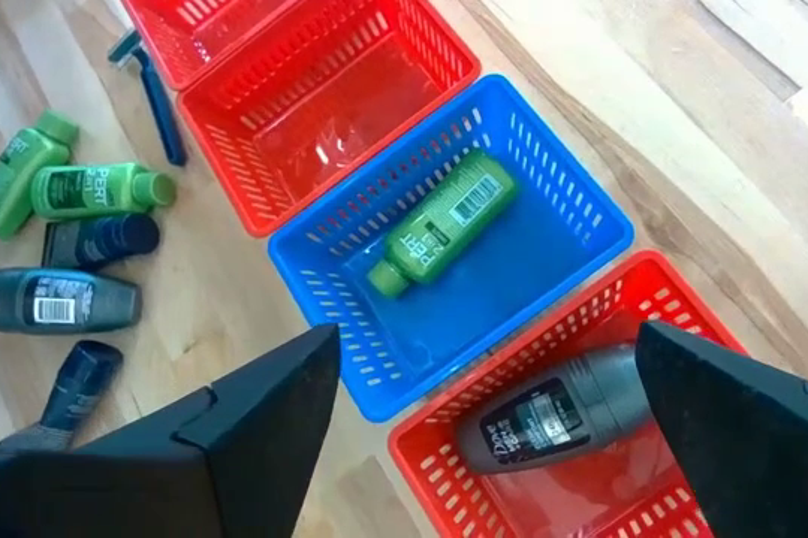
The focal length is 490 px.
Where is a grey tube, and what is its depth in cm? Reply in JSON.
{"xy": [554, 419], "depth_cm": 22.8}
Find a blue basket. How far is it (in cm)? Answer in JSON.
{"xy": [578, 195], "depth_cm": 24.4}
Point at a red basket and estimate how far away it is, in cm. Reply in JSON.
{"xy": [653, 493], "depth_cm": 24.9}
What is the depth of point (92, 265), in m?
0.33
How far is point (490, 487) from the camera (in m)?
0.27
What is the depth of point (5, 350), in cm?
34.6
